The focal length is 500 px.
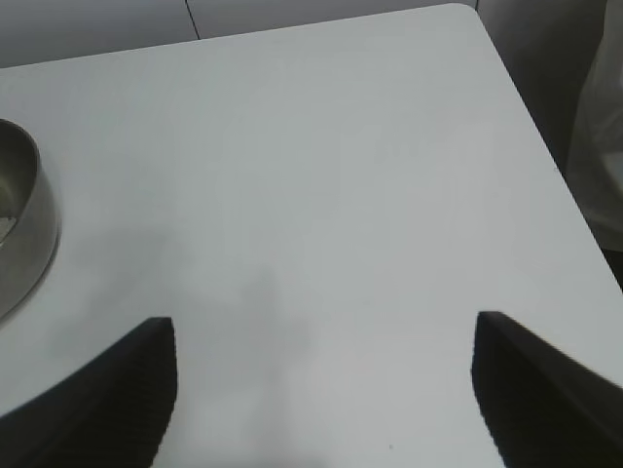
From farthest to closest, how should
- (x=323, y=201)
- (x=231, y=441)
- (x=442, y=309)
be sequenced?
(x=323, y=201) > (x=442, y=309) > (x=231, y=441)

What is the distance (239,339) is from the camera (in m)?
0.338

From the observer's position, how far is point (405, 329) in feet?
1.091

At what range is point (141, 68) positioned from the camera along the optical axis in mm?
561

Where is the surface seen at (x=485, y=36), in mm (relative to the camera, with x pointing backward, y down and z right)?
(-549, -203, 186)

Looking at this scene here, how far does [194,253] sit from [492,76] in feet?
1.101

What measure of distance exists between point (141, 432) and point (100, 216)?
1.166 ft

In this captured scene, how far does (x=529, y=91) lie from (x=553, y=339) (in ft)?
1.577

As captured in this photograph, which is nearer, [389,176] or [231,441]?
[231,441]

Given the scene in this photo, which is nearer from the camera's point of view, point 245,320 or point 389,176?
point 245,320

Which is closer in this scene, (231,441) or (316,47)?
(231,441)

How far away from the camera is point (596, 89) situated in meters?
0.488

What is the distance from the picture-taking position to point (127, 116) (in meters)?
0.508

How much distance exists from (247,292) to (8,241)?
159mm

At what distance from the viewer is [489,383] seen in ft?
0.367

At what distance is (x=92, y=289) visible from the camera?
375 millimetres

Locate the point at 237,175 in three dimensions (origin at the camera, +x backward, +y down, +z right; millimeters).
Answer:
(-441, -43, -69)

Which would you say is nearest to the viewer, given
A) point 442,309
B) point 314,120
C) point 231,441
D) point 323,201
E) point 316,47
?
point 231,441

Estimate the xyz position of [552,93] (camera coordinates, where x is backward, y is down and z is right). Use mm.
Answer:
(-704, -182, 332)

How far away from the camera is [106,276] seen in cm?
38.1

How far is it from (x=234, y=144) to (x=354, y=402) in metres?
0.264

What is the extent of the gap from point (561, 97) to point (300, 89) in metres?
0.414

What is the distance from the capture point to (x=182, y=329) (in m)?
0.347
